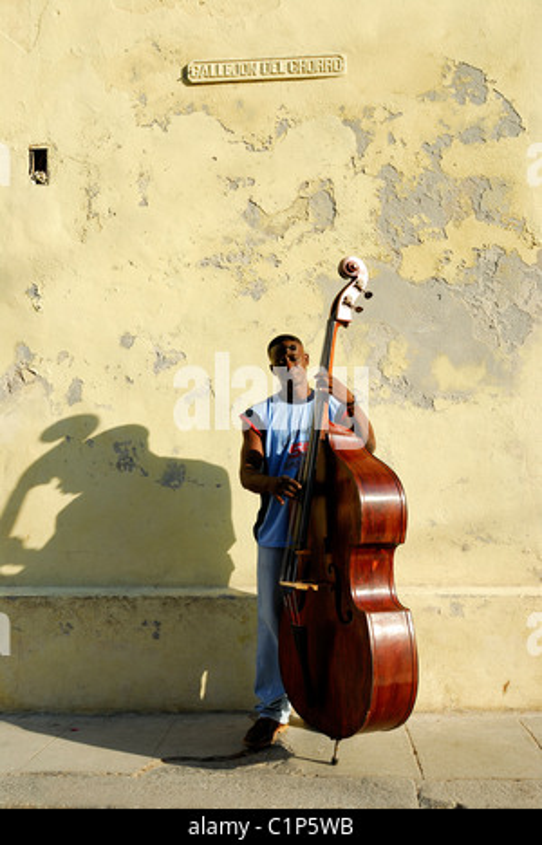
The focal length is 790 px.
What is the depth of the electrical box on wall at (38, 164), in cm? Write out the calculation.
Edge pixels: (39, 147), (38, 185)
Physical size ≈ 20.5 cm
Apparent size = √((39 - 38)² + (185 - 147)²) = 38 px
Distance = focal length × physical size / apparent size = 790 × 20.5 / 38 = 426.2 cm
